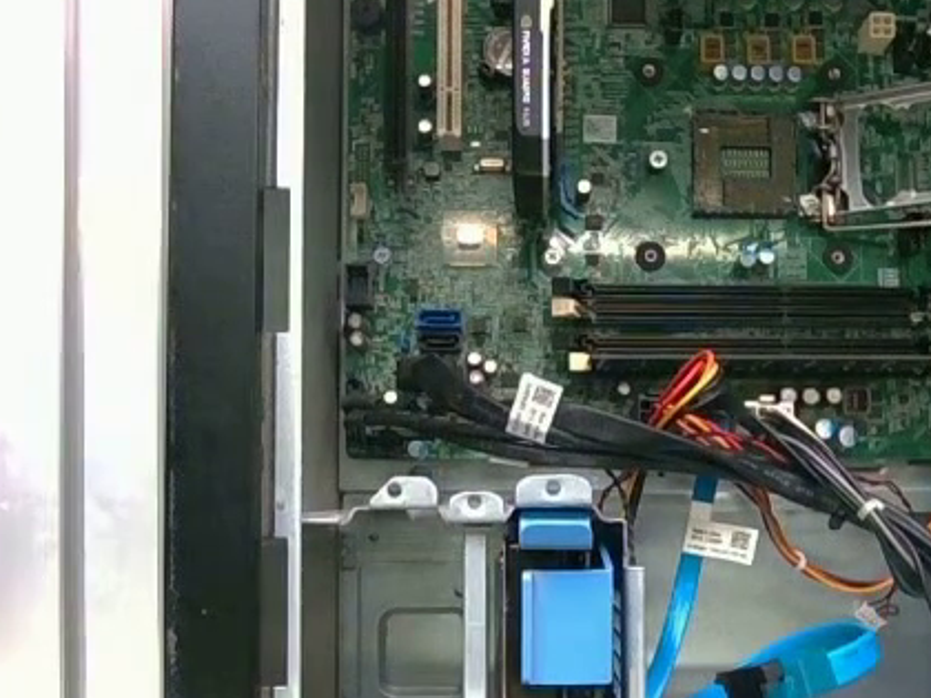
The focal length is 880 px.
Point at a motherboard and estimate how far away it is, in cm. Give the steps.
Position in the image: (592, 125)
Endpoints: (349, 189), (897, 195)
Apparent span = √((897 - 349)² + (195 - 189)²) = 548 px
True span ≈ 21.7 cm
Depth = focal length × true span / apparent span = 880 × 21.7 / 548 = 34.8 cm
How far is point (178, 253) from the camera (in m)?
0.185
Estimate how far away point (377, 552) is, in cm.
35.4
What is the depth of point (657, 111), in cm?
35.1
